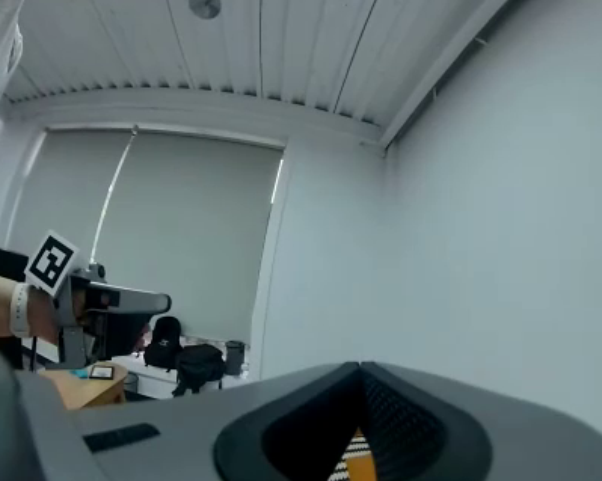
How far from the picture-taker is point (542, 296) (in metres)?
0.47

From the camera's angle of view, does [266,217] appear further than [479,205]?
Yes

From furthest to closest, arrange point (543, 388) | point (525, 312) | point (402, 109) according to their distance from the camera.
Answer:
point (402, 109) → point (525, 312) → point (543, 388)

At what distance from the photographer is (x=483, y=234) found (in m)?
0.81

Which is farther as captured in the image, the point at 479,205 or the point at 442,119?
the point at 442,119

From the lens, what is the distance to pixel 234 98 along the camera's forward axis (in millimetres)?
2056

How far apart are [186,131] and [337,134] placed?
149.6cm

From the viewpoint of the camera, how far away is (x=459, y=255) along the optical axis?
94.7 cm

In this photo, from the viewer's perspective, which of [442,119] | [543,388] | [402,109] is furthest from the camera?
[402,109]

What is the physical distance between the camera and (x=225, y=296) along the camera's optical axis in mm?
1925

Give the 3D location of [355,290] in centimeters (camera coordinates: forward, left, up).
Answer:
(181.6, -44.0, -41.4)

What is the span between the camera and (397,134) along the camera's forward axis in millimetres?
2018

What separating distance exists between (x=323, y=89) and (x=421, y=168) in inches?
43.52

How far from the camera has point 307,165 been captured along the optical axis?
2.04 meters

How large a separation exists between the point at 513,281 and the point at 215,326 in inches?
80.90

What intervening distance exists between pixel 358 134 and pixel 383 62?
739mm

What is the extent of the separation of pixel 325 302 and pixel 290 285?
307mm

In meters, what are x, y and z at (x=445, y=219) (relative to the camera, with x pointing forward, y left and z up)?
(1.107, -0.802, 0.131)

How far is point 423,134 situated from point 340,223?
99.8cm

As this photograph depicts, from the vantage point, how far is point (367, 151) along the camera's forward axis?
2.13m

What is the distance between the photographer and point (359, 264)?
1.87m

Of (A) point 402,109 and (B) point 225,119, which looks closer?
(A) point 402,109

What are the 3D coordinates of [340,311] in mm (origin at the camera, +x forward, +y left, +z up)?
(1771, -304, -575)
